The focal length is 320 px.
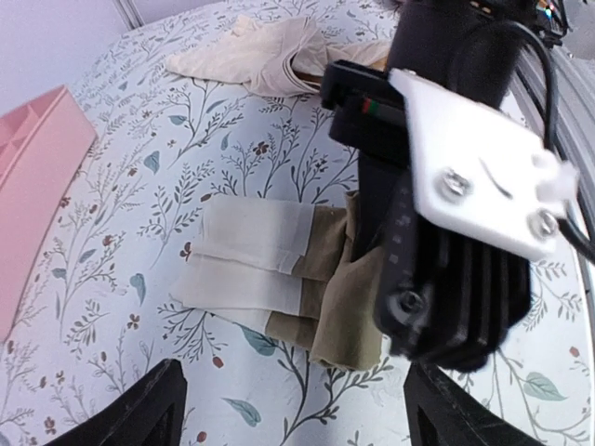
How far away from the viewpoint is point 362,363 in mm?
138

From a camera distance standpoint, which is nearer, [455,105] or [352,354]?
[455,105]

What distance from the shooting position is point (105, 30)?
548 millimetres

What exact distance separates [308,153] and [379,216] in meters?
0.125

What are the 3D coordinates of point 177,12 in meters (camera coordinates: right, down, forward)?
(-0.282, -0.492, 0.612)

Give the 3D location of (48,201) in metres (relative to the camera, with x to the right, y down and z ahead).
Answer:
(-0.269, -0.019, 0.275)

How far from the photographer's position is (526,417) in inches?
4.71

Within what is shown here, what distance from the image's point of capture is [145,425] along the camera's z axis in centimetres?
6.4

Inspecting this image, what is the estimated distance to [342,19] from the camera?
1.220 feet

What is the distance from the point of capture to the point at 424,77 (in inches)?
4.25

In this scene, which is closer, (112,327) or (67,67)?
(112,327)

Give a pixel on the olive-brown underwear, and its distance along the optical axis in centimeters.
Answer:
(340,280), 15.7 centimeters

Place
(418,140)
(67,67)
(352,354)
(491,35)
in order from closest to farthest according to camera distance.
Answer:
(418,140) → (491,35) → (352,354) → (67,67)

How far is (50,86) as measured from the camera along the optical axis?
17.40 inches

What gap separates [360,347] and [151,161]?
259 mm

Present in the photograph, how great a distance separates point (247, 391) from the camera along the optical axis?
165 millimetres

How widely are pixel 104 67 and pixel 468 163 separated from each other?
2.149ft

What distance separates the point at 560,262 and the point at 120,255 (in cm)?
33.1
